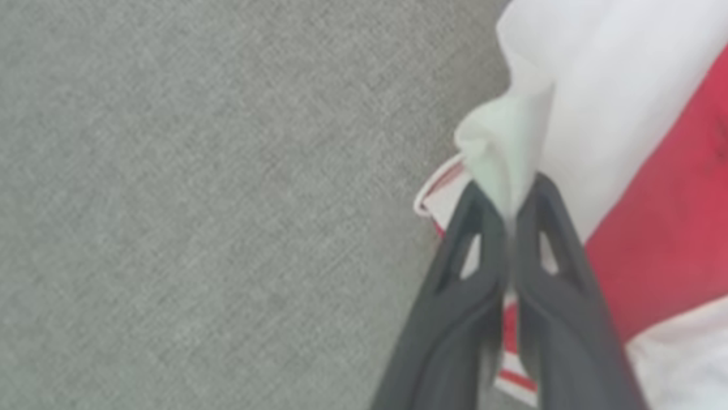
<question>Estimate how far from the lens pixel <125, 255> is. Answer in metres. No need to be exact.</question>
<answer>Roughly 0.27 m.</answer>
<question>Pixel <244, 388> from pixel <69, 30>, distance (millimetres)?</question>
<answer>Close to 160 mm.</answer>
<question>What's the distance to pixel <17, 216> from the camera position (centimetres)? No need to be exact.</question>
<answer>29 cm or so.</answer>
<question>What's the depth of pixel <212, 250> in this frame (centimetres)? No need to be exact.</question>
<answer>Around 25 cm.</answer>
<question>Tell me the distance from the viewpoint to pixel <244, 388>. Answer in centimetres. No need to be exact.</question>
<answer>It's about 25 cm away.</answer>
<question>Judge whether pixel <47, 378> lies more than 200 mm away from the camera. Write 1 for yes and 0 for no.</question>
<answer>1</answer>
